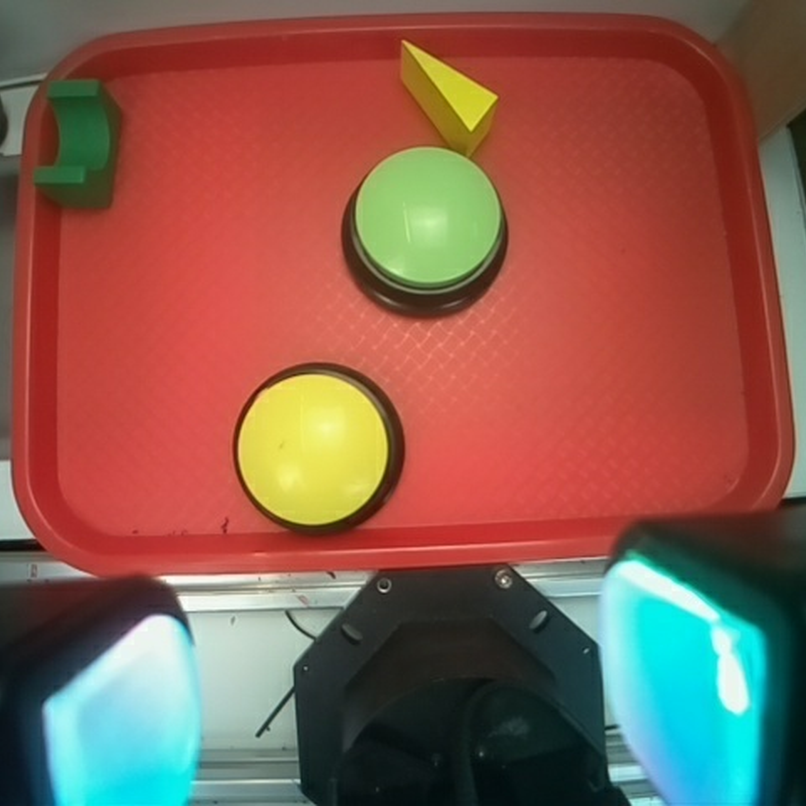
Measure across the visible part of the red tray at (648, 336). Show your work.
Actual size ≈ 41.5 cm
Edge pixels: (15, 311), (773, 273)
Apparent size = √((773 − 15)² + (311 − 273)²) = 759 px
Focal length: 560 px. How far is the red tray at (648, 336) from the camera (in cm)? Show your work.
Distance from the camera = focal length × actual size / apparent size = 560 × 41.5 / 759 = 30.6 cm
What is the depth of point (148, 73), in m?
0.313
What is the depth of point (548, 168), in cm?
31.1
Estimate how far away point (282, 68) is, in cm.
31.5
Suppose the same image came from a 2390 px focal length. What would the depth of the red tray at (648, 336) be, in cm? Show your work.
Distance from the camera = focal length × actual size / apparent size = 2390 × 41.5 / 759 = 130.7 cm
